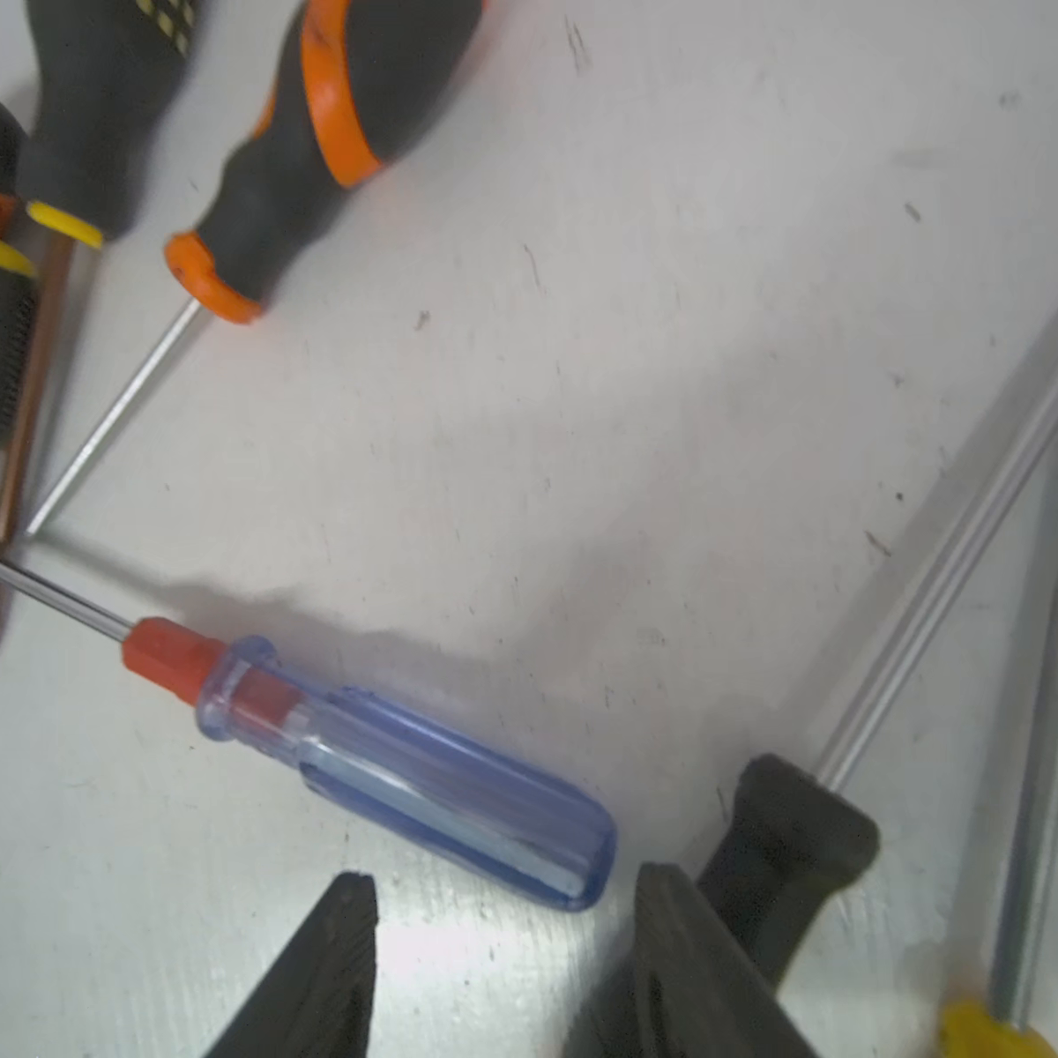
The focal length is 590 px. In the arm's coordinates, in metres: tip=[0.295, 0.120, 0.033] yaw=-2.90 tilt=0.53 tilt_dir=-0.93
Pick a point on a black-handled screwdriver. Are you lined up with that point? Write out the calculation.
Black-handled screwdriver: at (368, 60)
Going straight down, the gripper lands at: (481, 860)
Offset right in the image ≈ -0.018 m
Offset up in the image ≈ 0.127 m
Image right, in the arm's axes = (cos(yaw), sin(yaw)) = (cos(-2.90), sin(-2.90)) = (-0.971, -0.239)
Image up, in the arm's axes = (-sin(yaw), cos(yaw)) = (0.239, -0.971)
Move = offset right · image right + offset up · image up = -0.018 · (-0.971, -0.239) + 0.127 · (0.239, -0.971) = (0.048, -0.119) m
New position = tip + move = (0.295, 0.120) + (0.048, -0.119) = (0.343, 0.001) m
Length of the move = √(0.048² + (-0.119)²) = 0.128 m
Lined up (within 0.02 m)? 0.128 ≥ 0.02, so no
